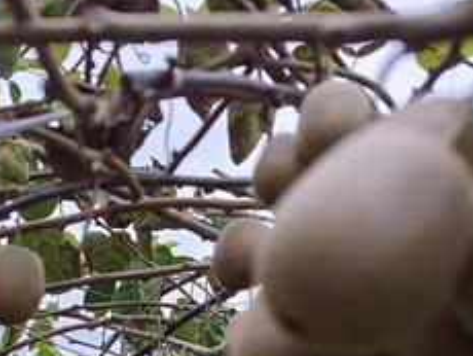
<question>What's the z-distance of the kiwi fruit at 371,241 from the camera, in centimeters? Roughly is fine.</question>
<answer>About 43 cm.</answer>
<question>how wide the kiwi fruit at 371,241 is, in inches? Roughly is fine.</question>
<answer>2 in or so.</answer>
